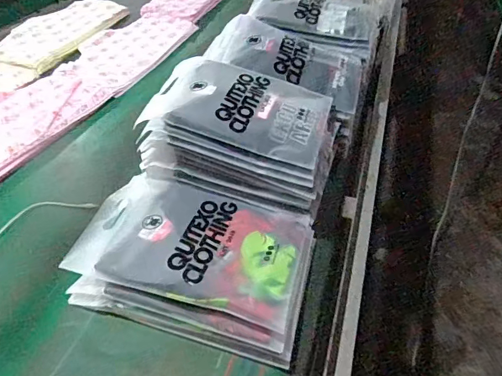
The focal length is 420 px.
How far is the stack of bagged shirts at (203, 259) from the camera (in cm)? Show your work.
Edges: (67, 253), (298, 319)
Actual size ≈ 41.3 cm
Size in pixels = √((298 - 67)² + (319 - 253)²) = 240 px
Depth = focal length · actual size / size in pixels = 420 · 41.3 / 240 = 72.3 cm
